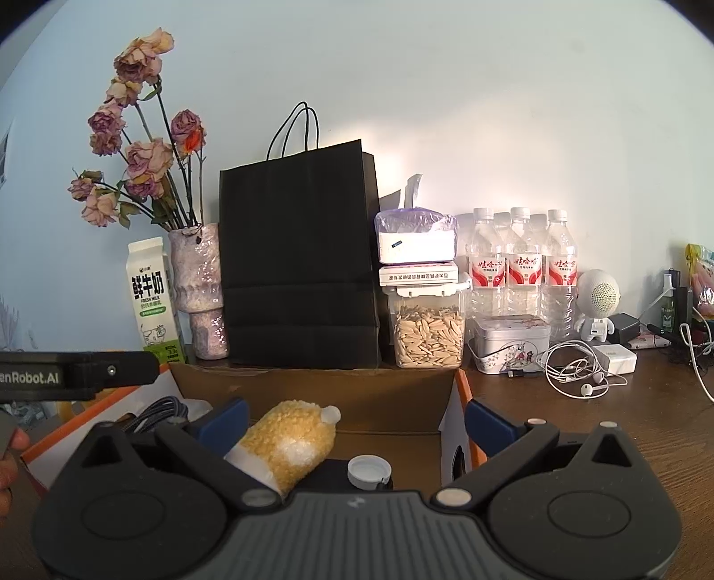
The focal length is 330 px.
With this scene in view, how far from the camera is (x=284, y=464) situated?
200 mm

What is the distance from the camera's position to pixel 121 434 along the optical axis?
6.7 centimetres

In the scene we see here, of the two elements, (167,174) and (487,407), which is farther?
(167,174)

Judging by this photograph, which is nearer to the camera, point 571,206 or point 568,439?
point 568,439

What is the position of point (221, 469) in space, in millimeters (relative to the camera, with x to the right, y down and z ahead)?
(-30, 32, 63)

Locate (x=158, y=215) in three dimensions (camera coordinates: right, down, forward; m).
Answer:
(-0.359, -0.192, 0.499)

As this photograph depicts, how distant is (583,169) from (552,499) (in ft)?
1.963

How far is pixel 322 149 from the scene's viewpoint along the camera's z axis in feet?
1.397

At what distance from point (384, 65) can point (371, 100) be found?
0.253 feet

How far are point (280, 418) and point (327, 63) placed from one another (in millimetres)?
596

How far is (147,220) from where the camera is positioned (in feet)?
2.127

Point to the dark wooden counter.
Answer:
(625, 424)

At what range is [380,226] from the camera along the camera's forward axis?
0.407 metres

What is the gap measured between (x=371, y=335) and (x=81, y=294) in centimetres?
95.4

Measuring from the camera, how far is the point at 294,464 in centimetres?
20.3

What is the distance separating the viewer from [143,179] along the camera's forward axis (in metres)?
0.394

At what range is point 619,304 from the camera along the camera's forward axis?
0.474 meters

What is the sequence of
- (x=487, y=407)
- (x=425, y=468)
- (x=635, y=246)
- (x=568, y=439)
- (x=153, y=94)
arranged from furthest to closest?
(x=635, y=246) → (x=153, y=94) → (x=425, y=468) → (x=487, y=407) → (x=568, y=439)
